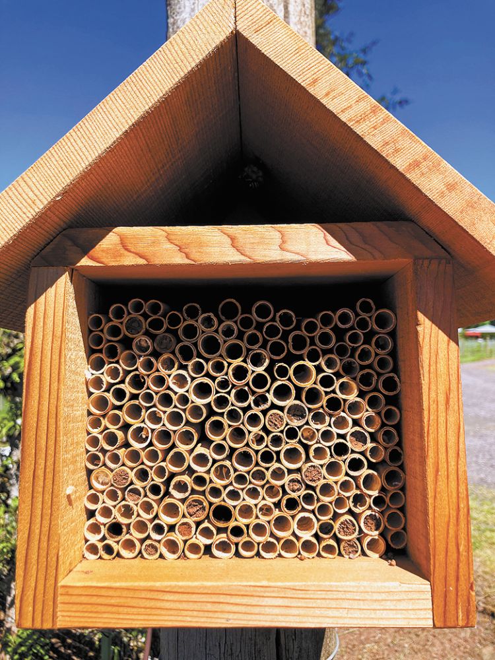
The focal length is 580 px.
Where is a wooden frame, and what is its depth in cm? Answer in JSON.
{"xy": [241, 579], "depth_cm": 24.8}
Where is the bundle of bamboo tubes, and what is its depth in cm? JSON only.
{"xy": [242, 433], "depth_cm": 29.1}
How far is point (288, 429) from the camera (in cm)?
29.2
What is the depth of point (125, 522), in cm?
27.3
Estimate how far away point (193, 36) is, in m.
0.244
